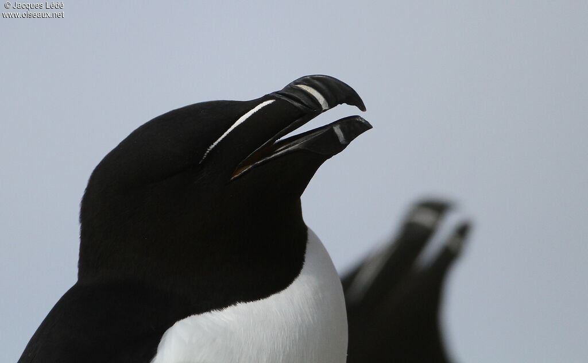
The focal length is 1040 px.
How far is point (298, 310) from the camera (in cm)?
36.6
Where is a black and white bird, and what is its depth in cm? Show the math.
Location: (207, 240)
Opposite edges: (21, 362), (355, 94)
Size in the image = √((355 - 21)² + (362 - 94)²) = 428 px
True size ≈ 14.5 cm
Depth = focal length · true size / size in the image = 1040 · 14.5 / 428 = 35.2 cm
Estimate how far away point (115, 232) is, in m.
0.353
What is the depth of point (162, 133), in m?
0.348
